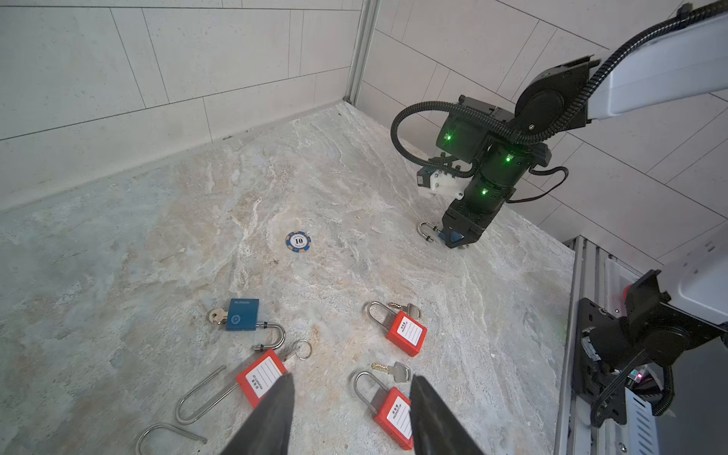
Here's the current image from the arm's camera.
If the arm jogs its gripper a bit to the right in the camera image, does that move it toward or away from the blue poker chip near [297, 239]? Away from.
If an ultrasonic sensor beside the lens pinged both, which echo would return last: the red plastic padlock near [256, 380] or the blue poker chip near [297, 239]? The blue poker chip.
